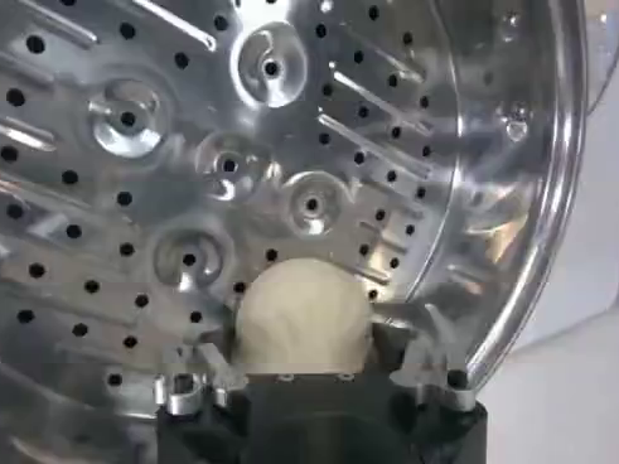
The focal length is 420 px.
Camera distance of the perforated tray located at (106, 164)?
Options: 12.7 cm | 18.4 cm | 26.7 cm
18.4 cm
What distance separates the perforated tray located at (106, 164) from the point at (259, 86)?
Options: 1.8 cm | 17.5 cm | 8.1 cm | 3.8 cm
8.1 cm
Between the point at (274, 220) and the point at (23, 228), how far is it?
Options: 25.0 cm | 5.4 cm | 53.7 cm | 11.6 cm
11.6 cm
